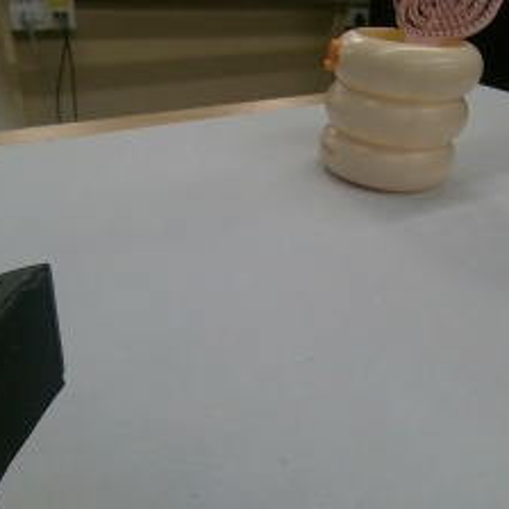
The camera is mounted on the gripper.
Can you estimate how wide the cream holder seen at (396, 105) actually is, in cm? Somewhere near 9.8 cm.
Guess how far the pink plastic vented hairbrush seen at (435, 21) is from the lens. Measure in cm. Close to 32.0 cm.
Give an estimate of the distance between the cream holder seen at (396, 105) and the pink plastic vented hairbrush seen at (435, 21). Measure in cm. I get 5.8 cm.
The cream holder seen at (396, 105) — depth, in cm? Its depth is about 32.8 cm.
